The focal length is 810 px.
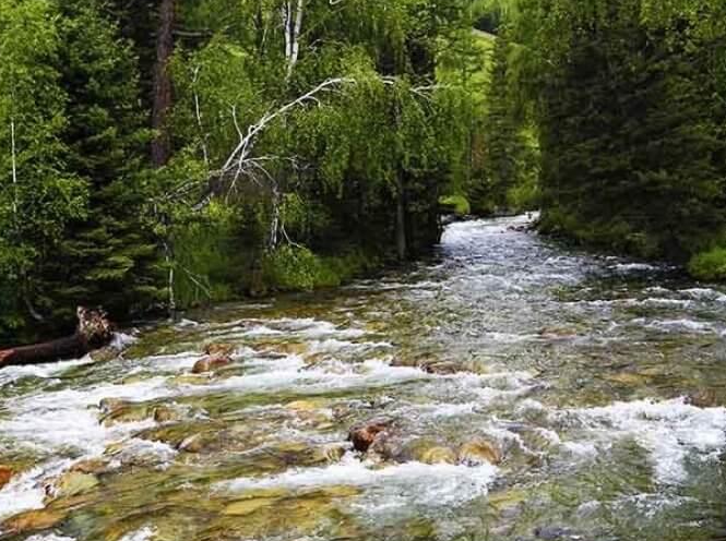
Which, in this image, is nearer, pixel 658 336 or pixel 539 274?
pixel 658 336

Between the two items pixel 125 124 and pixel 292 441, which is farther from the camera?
pixel 125 124

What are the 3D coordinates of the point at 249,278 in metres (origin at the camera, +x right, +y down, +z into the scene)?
(-3.55, 0.28, 25.38)

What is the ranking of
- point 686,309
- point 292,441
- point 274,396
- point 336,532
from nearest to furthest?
point 336,532, point 292,441, point 274,396, point 686,309

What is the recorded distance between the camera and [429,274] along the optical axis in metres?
28.6

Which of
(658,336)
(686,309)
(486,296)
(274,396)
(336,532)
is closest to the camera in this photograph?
(336,532)

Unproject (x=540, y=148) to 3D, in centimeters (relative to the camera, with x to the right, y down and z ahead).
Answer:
(887, -600, 4173)

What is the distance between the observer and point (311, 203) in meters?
25.8

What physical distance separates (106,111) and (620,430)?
45.1 ft

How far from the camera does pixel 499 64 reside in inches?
1775

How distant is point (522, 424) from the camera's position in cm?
1040

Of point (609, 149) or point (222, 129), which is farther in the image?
point (609, 149)

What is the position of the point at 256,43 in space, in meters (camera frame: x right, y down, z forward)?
(-3.57, -7.48, 27.70)

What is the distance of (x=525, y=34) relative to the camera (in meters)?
36.4

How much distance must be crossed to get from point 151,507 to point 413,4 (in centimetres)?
2394

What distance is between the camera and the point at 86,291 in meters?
17.9

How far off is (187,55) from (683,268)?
16900 mm

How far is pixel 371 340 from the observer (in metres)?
16.9

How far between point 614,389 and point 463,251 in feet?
80.9

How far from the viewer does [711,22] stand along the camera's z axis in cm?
1594

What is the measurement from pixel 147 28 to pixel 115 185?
10363 millimetres

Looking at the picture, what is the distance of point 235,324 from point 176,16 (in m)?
12.3

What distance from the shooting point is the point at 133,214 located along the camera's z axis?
64.7 ft
